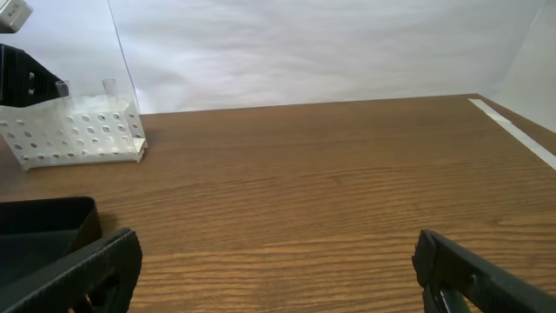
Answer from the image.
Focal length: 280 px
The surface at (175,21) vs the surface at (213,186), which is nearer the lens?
The surface at (213,186)
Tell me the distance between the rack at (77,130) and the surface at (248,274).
341 millimeters
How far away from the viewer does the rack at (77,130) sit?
419 millimeters
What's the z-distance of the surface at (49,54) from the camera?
525 millimeters
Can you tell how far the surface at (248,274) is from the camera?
279 millimeters
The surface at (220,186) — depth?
397 millimeters
